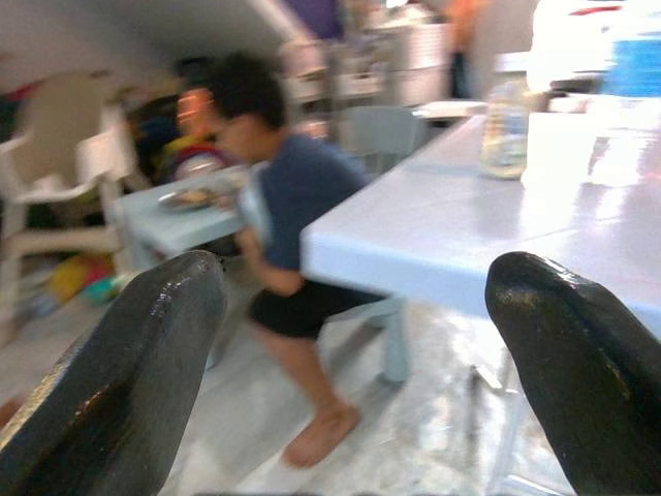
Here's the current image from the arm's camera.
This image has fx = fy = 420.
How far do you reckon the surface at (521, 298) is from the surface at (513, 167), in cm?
43.5 centimeters.
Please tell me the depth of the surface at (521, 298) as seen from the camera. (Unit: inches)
3.4 inches.
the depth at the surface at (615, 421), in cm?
6.3 centimeters.
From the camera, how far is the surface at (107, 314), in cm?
6.8 centimeters.
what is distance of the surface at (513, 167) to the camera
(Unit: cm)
47.7 centimeters.
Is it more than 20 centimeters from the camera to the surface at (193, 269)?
Nope.
